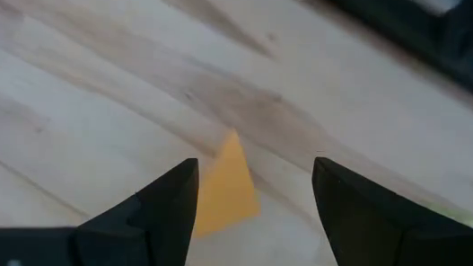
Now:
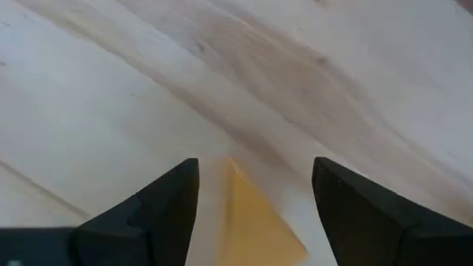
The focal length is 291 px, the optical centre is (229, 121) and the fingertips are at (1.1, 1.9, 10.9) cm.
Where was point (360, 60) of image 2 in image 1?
[305, 95]
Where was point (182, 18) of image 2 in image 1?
[173, 77]
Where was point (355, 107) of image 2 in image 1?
[306, 129]
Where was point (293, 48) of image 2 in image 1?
[255, 92]
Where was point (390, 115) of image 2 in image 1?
[334, 133]
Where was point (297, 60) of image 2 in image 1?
[258, 99]
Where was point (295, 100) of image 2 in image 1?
[260, 128]
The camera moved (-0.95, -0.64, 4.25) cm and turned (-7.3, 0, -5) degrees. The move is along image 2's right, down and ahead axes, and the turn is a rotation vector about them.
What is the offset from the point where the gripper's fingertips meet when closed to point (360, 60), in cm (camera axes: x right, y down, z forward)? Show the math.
Same point in image 1: (305, 95)
Lens distortion: small
Without the rotation = (305, 95) rotated by (7.3, 0, 5) degrees = (310, 64)
Disparity in x = 310 − 360 = -50 px
Pixels from centre = 310 − 229 = 81 px
Depth = (focal length × move right − pixels from centre × move ahead) / disparity = (291 × (-0.95) − 81 × 4.25) / (-50) = (-276.45 − 344.25) / (-50) = -620.7 / (-50) = 12.4 cm
Right of the camera = (x − centre x) × depth / focal length = (360 − 229) × 12.4 / 291 = 5.6 cm
Down from the camera = (y − centre y) × depth / focal length = (60 − 121) × 12.4 / 291 = -2.6 cm
From the fingertips = (right, down, depth) − fingertips = (5.6, -2.6, 12.4) − (1.1, 1.9, 10.9) = (4.5, -4.5, 1.5) cm
If I closed now, would that point be between the fingertips? no
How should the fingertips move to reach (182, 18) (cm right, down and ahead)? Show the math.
Same point in image 1: (173, 77)
Lens distortion: small, but there's too little parallax to triangulate reliably
Estimated depth ≈ 11.5 cm
Right of the camera = (x − centre x) × depth / focal length = (182 − 229) × 11.5 / 291 = -1.9 cm
Down from the camera = (y − centre y) × depth / focal length = (18 − 121) × 11.5 / 291 = -4.1 cm
From the fingertips = (right, down, depth) − fingertips = (-1.9, -4.1, 11.5) − (1.1, 1.9, 10.9) = (-3.0, -6.0, 0.6) cm
If I closed now, would that point be between the fingertips? no
